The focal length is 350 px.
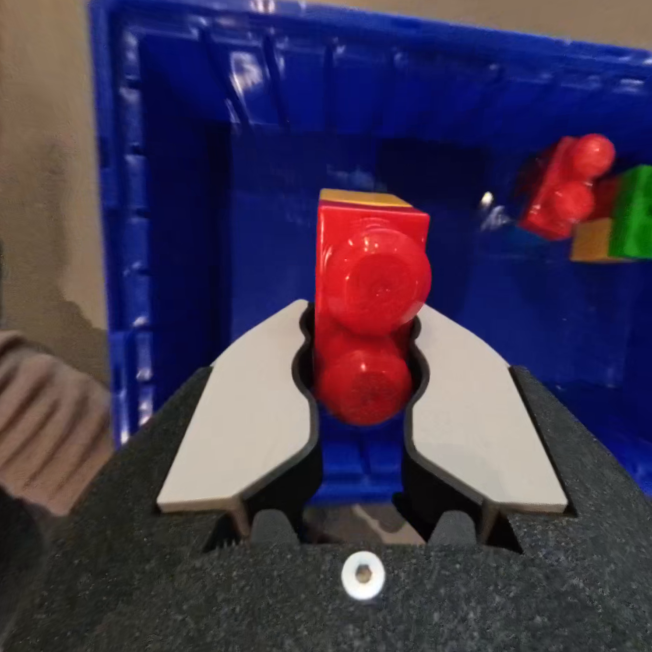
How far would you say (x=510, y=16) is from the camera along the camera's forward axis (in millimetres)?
266

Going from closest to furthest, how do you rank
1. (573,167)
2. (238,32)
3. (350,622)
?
(350,622), (238,32), (573,167)

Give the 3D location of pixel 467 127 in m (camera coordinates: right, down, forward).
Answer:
(0.106, -0.146, 0.251)

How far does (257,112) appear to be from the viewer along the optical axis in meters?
0.26

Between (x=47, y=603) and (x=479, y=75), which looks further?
(x=479, y=75)

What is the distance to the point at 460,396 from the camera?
0.262 feet

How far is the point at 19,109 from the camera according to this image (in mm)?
284

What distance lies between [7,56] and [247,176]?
0.583 ft

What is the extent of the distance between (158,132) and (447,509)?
0.24 metres

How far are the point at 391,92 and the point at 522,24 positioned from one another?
0.15 metres

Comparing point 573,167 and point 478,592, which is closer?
point 478,592

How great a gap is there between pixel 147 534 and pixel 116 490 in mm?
12

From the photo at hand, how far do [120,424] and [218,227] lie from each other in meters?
0.16

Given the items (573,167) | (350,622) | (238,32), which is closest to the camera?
(350,622)

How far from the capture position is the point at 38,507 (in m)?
0.33

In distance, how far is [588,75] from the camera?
7.40 inches

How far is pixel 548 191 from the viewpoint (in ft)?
0.74

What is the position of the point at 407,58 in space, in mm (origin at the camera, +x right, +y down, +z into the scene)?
(45, -145, 190)

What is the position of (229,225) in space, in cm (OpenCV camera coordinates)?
(-7.4, -8.0, 29.3)

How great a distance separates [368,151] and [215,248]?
0.14m

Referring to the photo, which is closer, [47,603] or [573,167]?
[47,603]

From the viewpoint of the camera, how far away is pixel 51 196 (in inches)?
11.53

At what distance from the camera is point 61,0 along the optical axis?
273 millimetres
